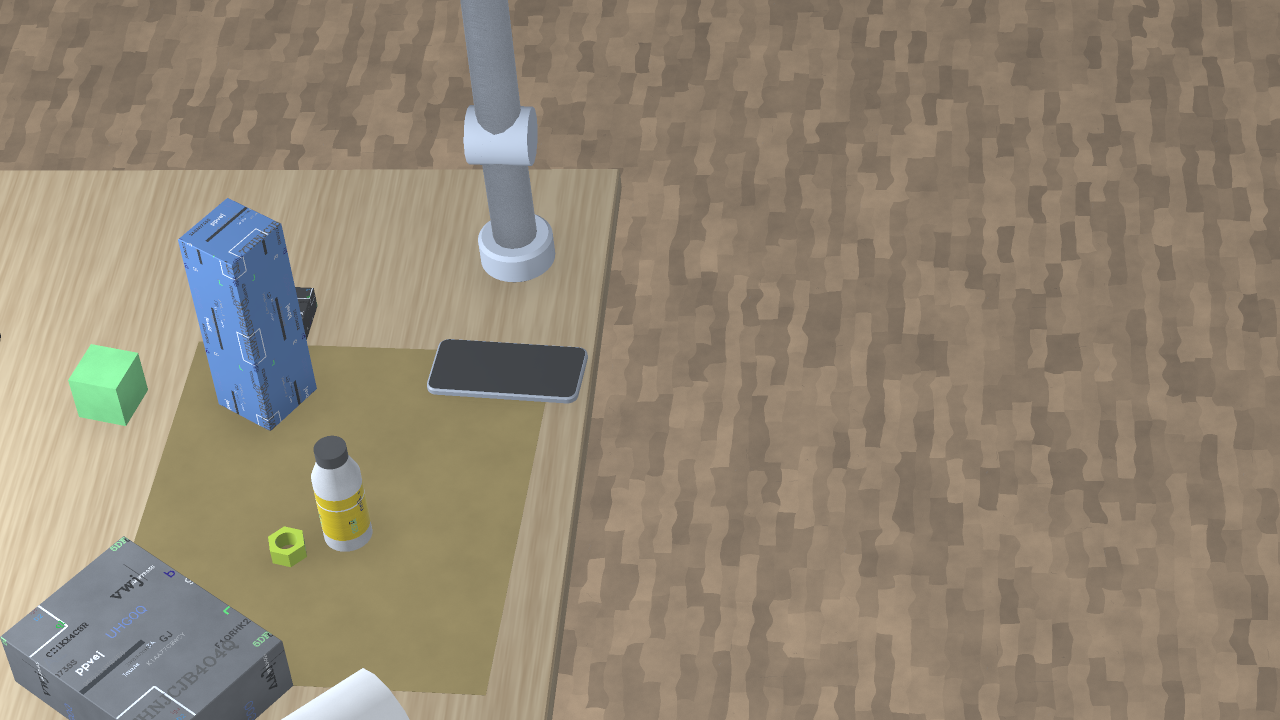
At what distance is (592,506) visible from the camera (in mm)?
3930

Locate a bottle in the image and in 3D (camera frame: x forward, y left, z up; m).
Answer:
(340, 496), at (2.732, 0.273, -0.124)

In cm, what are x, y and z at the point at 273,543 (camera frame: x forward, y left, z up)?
(277.5, 33.9, -17.0)

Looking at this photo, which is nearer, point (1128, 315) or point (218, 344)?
point (218, 344)

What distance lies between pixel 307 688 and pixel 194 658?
11.0 cm

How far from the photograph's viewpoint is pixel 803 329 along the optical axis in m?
4.136

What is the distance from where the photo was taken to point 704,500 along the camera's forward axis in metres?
3.923

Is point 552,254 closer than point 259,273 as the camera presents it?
No

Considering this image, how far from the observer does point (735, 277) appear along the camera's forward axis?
4220mm

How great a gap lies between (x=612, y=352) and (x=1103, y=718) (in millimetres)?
902

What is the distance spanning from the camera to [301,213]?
123.10 inches

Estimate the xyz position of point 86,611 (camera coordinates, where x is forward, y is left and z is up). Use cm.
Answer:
(267.1, 49.3, -22.4)

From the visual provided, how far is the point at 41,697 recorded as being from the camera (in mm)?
2679

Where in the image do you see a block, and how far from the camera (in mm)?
(108, 385), 2892 mm

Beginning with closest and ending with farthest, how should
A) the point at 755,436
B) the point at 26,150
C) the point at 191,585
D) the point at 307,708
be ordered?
the point at 307,708 < the point at 191,585 < the point at 755,436 < the point at 26,150

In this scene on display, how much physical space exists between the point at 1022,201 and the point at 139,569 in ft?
6.293

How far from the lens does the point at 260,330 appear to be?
2824 mm

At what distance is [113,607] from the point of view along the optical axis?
267.2 cm

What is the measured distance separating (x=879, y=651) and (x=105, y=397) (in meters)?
1.199
